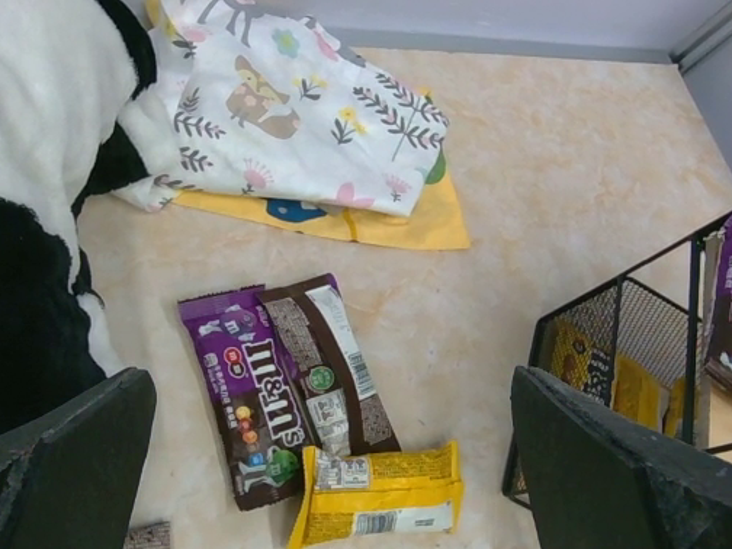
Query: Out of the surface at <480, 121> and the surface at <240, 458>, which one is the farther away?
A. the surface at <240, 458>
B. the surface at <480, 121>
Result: B
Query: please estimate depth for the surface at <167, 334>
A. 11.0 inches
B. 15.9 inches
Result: B
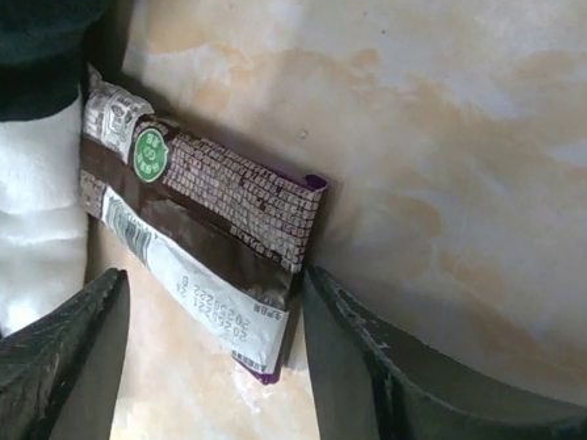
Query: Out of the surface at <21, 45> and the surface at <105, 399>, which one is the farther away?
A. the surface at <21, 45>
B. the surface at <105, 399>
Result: A
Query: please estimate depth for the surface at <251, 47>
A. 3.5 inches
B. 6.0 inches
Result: B
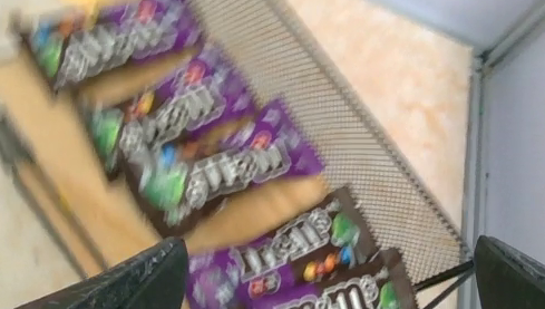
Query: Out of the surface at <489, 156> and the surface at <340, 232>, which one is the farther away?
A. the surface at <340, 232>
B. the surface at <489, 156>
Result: B
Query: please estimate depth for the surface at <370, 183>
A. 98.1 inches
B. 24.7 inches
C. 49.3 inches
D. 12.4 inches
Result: D
